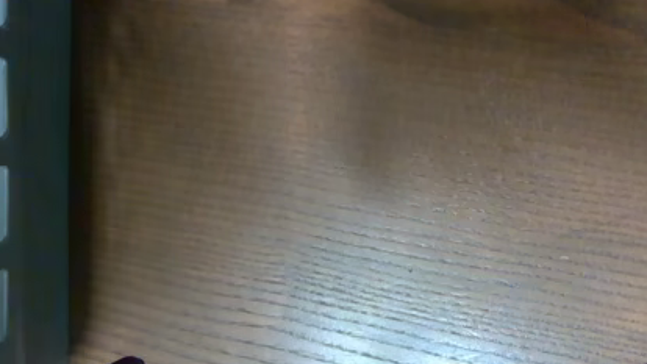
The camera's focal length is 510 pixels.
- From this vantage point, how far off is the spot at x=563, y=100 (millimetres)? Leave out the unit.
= 185
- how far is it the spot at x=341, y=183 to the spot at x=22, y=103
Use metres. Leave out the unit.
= 0.118
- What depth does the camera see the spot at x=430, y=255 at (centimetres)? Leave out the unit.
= 20.1
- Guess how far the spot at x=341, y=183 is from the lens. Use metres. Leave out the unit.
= 0.209
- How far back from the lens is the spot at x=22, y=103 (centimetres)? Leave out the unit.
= 19.6
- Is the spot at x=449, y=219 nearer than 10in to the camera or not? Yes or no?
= Yes
